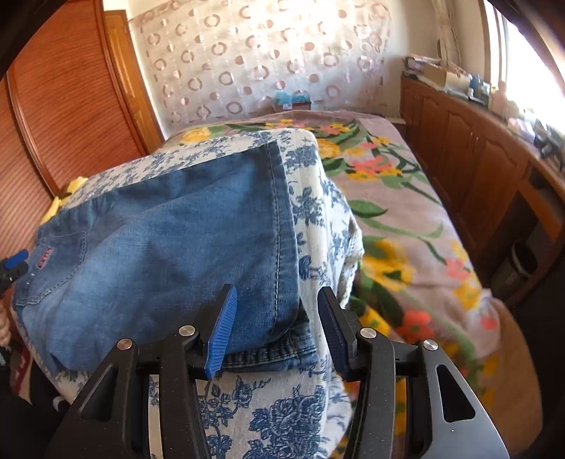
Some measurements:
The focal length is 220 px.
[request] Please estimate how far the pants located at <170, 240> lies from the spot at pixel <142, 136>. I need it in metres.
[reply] 1.453
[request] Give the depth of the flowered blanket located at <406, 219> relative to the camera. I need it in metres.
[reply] 0.520
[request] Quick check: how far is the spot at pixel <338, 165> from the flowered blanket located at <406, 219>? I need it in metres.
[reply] 0.345
